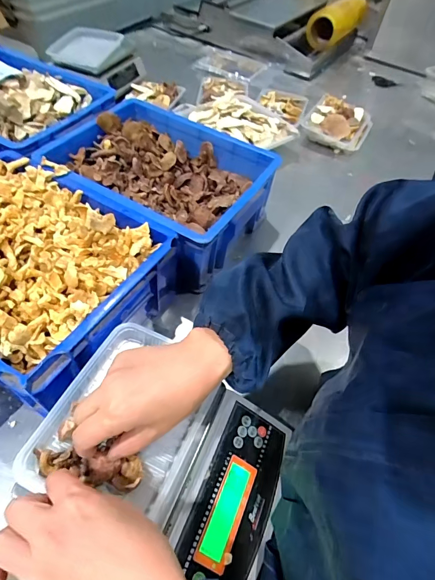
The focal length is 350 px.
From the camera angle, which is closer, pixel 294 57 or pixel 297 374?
pixel 297 374

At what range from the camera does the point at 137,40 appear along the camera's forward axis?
4.937 feet

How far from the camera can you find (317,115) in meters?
0.876

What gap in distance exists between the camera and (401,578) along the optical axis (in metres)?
0.160

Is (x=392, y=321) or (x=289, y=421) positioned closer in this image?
(x=392, y=321)

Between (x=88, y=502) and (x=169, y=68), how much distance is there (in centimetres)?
132.8

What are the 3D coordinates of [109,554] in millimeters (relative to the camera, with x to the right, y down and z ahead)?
(-68, 167, 223)

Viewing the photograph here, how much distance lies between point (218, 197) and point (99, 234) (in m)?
0.235

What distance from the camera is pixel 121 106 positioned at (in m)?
0.714

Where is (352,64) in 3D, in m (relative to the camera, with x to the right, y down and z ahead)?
(0.514, -0.859, 1.342)

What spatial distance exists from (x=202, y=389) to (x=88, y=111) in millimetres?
635

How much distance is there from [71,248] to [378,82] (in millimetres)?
1213

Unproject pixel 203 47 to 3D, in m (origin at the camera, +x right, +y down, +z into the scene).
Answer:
(-0.056, -0.956, 1.389)

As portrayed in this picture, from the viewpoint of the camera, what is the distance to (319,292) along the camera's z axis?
1.076 feet

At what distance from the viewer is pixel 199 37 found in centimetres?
140.8

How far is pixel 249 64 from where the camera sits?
1202 millimetres

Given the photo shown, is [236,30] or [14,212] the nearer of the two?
[14,212]

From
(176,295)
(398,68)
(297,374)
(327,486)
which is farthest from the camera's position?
(398,68)

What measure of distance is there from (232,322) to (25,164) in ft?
1.507

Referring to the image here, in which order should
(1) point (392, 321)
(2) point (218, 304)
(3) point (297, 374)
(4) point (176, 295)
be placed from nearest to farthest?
(1) point (392, 321) < (2) point (218, 304) < (3) point (297, 374) < (4) point (176, 295)

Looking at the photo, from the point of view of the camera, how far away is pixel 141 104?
0.703 m

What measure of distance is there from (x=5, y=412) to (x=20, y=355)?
10.8 cm

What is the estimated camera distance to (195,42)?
1.403 meters
